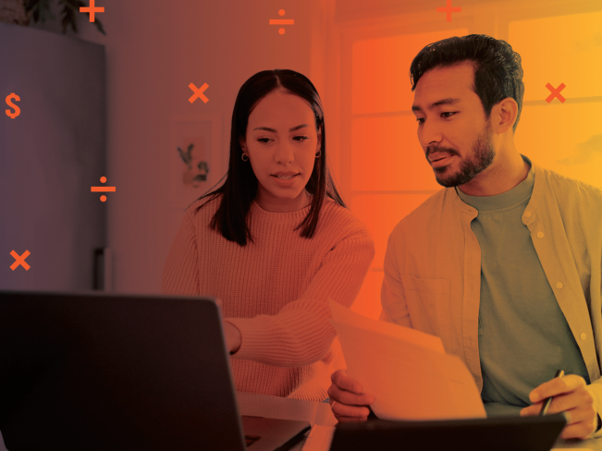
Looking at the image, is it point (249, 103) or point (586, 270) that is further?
point (249, 103)

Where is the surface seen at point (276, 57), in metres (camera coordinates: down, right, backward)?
(-0.70, -0.10, -2.51)

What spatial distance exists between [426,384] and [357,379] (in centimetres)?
16

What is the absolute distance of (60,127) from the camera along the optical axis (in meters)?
2.72

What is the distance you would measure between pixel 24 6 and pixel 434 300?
2.32 meters

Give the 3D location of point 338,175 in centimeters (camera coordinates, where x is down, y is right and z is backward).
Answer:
(-21, 16, -256)

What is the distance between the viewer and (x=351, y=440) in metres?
0.52

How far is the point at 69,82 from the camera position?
276 centimetres

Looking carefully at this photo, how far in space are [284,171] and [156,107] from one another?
161 centimetres

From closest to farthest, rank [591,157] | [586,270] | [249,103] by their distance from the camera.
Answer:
[586,270] → [249,103] → [591,157]

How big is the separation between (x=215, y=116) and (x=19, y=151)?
0.84 meters

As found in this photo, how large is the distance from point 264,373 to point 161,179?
1639mm

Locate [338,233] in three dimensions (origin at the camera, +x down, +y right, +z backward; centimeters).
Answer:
(2, 9, -143)

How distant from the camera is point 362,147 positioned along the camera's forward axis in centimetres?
256

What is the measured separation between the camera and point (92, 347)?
2.22ft

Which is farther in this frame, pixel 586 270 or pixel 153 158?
pixel 153 158

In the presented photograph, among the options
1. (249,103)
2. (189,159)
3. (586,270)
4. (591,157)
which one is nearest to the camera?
(586,270)

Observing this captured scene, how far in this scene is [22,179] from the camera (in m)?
2.55

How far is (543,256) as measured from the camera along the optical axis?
1.25 m

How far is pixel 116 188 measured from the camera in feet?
9.70

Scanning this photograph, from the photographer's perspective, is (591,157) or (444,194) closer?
(444,194)

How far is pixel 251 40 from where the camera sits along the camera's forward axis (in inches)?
101

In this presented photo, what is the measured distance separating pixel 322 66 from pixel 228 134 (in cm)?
49
